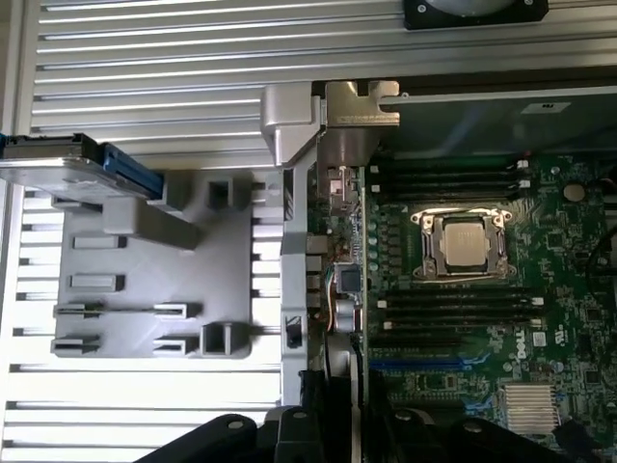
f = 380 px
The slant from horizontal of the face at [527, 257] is 2°.
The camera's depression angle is 80°.
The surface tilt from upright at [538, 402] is 87°.
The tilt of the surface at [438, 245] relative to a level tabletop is 3°.
